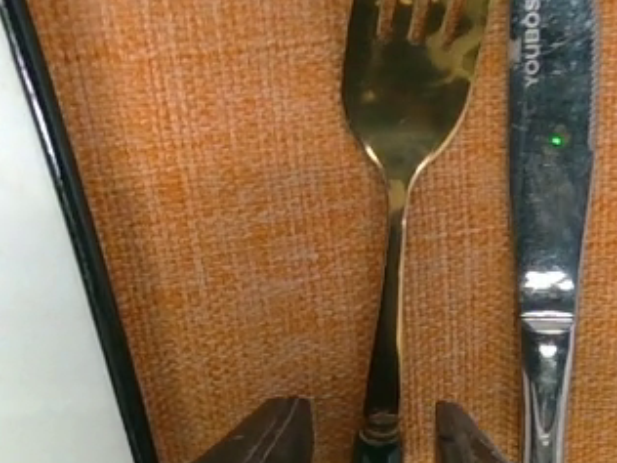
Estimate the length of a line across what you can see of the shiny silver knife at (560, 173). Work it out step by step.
Real size ≈ 1.5 cm
Edges: (510, 173), (592, 173)
Size in the image = 592 - 510 = 82 px
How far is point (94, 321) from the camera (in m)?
0.126
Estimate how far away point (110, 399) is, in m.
0.137
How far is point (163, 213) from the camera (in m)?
0.134
